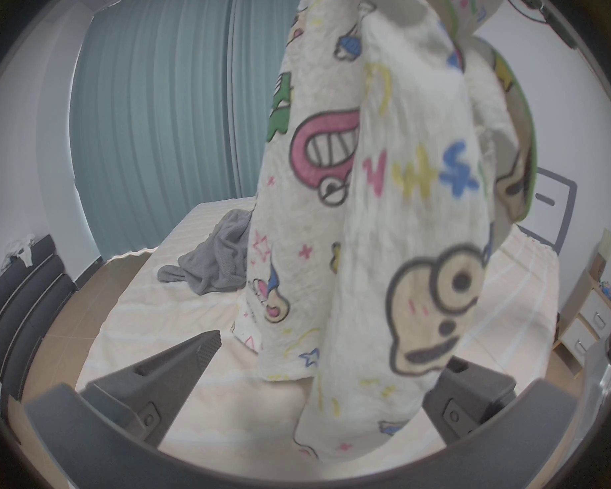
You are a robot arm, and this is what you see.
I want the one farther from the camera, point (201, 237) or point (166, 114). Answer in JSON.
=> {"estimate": "point (166, 114)"}
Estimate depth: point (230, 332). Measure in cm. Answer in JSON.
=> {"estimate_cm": 23.8}
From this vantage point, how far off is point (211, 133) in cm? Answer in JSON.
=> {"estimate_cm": 110.5}
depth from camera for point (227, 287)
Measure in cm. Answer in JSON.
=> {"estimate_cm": 31.8}
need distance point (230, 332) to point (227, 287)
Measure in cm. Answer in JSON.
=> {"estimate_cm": 10.2}
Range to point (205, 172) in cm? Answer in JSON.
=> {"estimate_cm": 123.3}
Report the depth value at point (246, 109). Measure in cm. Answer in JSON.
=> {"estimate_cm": 110.9}
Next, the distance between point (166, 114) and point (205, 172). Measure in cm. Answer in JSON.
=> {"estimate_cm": 59.7}
